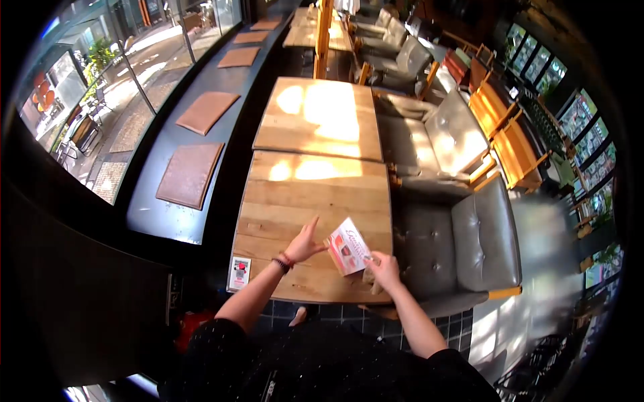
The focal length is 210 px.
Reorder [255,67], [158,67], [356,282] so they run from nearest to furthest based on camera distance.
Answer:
[356,282] → [255,67] → [158,67]

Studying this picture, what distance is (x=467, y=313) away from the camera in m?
1.17

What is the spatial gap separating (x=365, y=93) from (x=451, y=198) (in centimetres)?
81.7

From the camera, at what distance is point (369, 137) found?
3.125 ft

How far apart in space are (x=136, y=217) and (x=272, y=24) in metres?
2.85

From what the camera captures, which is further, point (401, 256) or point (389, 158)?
point (389, 158)

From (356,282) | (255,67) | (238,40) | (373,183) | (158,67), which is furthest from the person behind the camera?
(158,67)

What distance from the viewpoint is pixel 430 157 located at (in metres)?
1.17

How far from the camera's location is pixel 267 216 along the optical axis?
0.77m

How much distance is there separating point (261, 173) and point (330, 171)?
28.7cm

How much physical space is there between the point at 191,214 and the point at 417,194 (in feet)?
3.97

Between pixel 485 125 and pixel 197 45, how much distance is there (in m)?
3.93

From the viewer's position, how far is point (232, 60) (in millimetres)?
1598

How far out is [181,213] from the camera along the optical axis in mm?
956

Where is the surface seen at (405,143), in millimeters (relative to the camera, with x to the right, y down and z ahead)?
(611, -363, 1253)

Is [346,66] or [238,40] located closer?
[238,40]

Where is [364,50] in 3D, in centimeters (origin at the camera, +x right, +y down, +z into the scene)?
(53.6, -157.1, 174.5)

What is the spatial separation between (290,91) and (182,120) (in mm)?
834

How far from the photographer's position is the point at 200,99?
1.26 m

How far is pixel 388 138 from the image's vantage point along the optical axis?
1.28 m

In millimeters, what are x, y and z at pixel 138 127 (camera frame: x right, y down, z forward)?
(-1536, -624, 1238)

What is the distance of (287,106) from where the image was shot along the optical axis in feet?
3.35

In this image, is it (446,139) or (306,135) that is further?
(446,139)
